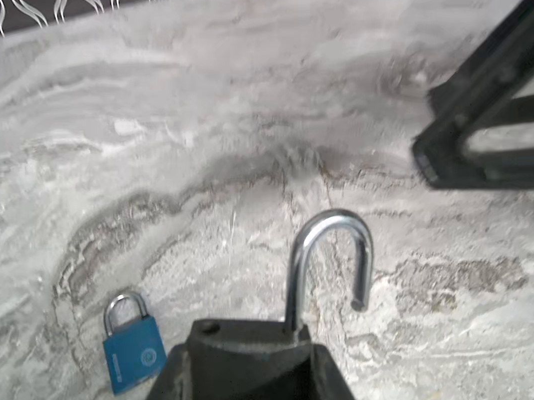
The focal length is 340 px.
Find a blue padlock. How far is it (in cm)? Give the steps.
Location: (133, 346)
Edges: (122, 292), (141, 381)
Size in the image = √((141 - 122)² + (381 - 292)²) = 91 px
Actual size ≈ 6.2 cm
Distance = focal length × actual size / size in the image = 340 × 6.2 / 91 = 23.2 cm
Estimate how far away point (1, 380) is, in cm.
23.2
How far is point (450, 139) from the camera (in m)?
0.095
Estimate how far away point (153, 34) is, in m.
0.456
